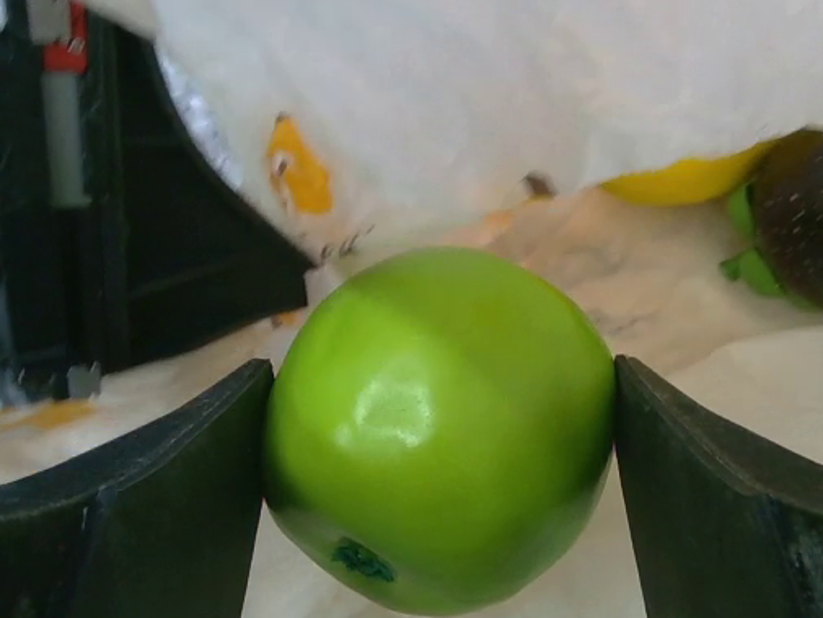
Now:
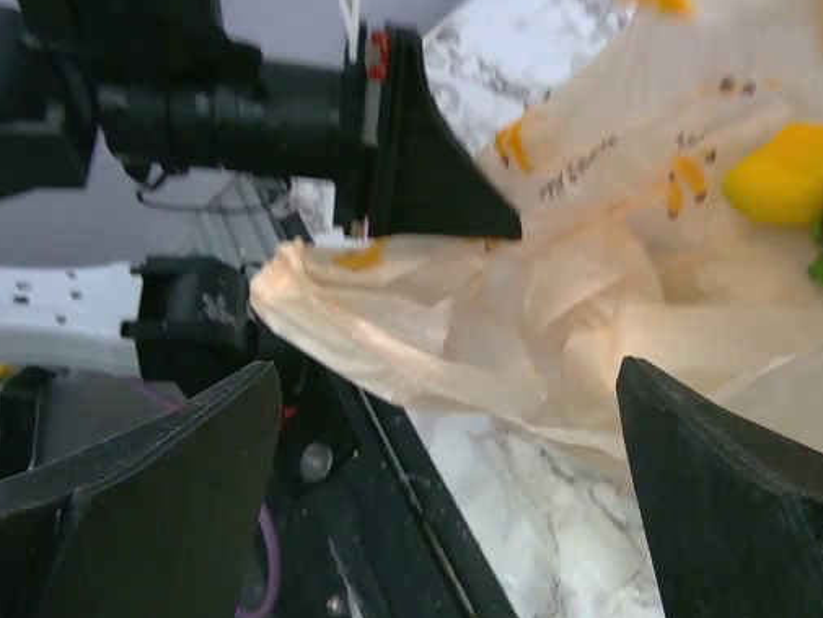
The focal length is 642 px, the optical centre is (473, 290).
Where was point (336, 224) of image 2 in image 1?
moved
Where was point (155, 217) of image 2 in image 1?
out of view
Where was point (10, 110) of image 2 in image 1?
moved
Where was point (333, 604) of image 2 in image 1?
out of view
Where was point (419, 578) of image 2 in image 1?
out of view
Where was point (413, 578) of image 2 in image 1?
out of view
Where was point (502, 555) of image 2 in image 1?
out of view
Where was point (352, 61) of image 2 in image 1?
moved
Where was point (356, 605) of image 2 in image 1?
out of view
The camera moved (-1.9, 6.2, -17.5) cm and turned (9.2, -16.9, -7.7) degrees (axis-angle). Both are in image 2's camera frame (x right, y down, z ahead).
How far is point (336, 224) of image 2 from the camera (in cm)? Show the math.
In image 1: it moved, so can't triangulate
Estimated depth ≈ 30.4 cm
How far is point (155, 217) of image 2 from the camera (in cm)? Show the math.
In image 1: out of view, so can't triangulate
Estimated depth ≈ 70.1 cm
